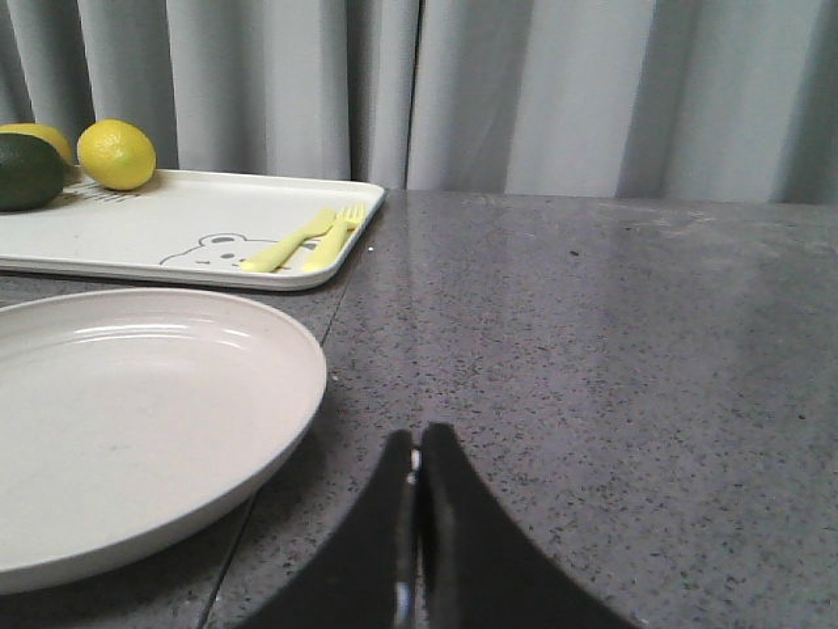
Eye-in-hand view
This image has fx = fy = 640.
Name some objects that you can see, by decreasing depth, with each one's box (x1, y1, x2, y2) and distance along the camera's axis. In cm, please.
yellow lemon: [0, 123, 75, 165]; 61.7 cm
yellow lemon: [77, 119, 156, 190]; 59.8 cm
white tray: [0, 169, 384, 291]; 54.0 cm
yellow plastic utensil: [302, 204, 367, 273]; 47.8 cm
yellow plastic utensil: [240, 208, 337, 273]; 45.7 cm
white plate: [0, 288, 326, 594]; 28.6 cm

